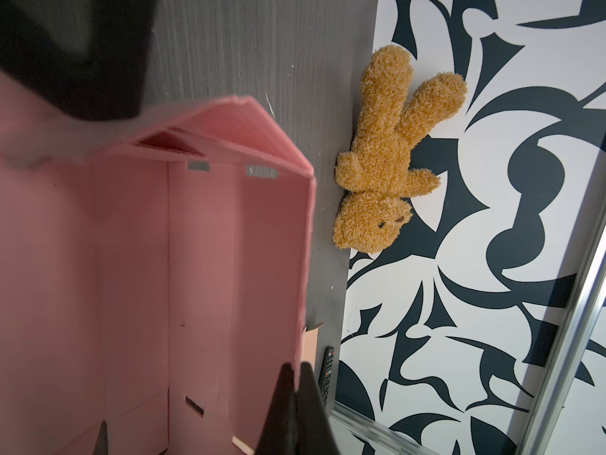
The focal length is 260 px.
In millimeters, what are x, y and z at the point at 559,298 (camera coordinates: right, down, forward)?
(471, 123, 481)

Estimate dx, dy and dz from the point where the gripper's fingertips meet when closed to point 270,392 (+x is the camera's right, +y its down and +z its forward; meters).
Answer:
(-0.011, 0.019, 0.021)

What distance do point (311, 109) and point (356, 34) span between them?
0.188 metres

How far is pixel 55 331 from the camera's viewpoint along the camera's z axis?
0.362 feet

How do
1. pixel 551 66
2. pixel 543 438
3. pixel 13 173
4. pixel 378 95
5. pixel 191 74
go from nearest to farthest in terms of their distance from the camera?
1. pixel 13 173
2. pixel 191 74
3. pixel 378 95
4. pixel 551 66
5. pixel 543 438

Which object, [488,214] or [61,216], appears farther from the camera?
[488,214]

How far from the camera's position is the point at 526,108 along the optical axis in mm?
451

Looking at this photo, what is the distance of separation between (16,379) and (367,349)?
0.691m

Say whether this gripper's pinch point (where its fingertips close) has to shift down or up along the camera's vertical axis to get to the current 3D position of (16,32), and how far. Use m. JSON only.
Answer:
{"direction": "up", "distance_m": 0.087}

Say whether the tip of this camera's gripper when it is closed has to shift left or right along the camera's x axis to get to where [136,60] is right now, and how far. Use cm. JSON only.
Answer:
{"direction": "left", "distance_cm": 3.5}

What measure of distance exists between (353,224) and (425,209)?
0.686 feet

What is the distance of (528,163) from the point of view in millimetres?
464

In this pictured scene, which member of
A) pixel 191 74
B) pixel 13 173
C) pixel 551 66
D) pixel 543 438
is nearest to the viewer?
pixel 13 173

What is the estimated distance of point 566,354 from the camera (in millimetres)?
463

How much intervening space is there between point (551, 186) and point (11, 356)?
0.668 m

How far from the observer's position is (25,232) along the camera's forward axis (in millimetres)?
97

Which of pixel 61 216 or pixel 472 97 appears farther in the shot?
pixel 472 97

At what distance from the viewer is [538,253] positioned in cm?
48.2

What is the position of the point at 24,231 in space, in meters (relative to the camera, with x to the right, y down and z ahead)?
(-0.110, 0.001, 0.097)

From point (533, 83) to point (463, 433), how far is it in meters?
0.705

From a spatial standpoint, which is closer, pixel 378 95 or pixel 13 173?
pixel 13 173

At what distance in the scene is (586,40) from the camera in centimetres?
40.7

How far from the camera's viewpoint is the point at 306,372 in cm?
8.5

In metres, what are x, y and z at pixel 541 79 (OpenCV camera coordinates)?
(0.396, -0.229, 0.436)

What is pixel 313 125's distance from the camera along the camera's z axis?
328 millimetres

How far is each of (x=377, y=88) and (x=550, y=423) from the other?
660 millimetres

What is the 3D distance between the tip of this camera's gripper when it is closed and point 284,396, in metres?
0.020
